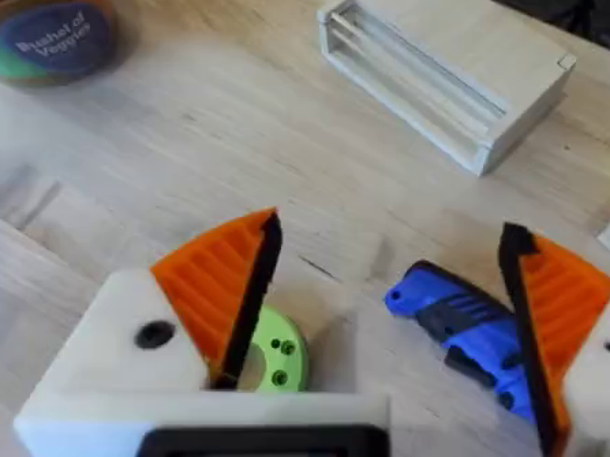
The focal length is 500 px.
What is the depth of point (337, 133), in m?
0.420
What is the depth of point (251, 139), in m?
0.416
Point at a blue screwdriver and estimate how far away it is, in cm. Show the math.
Pixel: (468, 333)
Edge pixels: (454, 368), (501, 305)
Apparent size = sqrt((501 - 454)^2 + (368 - 305)^2) = 79 px
Real size: about 5.1 cm
Depth = focal length * real size / apparent size = 500 * 5.1 / 79 = 32.3 cm
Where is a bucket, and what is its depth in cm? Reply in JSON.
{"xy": [26, 15], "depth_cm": 36.0}
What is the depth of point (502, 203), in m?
0.394
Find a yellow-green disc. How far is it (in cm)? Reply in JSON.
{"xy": [272, 355], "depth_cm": 32.3}
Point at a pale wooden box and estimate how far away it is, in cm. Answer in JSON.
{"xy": [442, 60], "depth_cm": 39.1}
